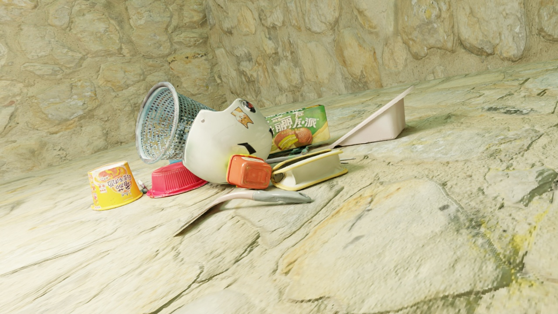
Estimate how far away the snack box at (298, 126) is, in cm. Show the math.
Opposite edges: (273, 133), (327, 121)
Actual span ~ 17.8 cm
Span in pixels = sqrt((327 - 273)**2 + (133 - 121)**2) = 55 px
Focal length ~ 400 px
Distance from the camera = focal length * actual span / span in pixels = 400 * 17.8 / 55 = 129.5 cm
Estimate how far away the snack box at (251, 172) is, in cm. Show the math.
Opposite edges: (226, 172), (271, 172)
Actual span ~ 10.6 cm
Span in pixels = 271 - 226 = 45 px
Distance from the camera = focal length * actual span / span in pixels = 400 * 10.6 / 45 = 94.2 cm
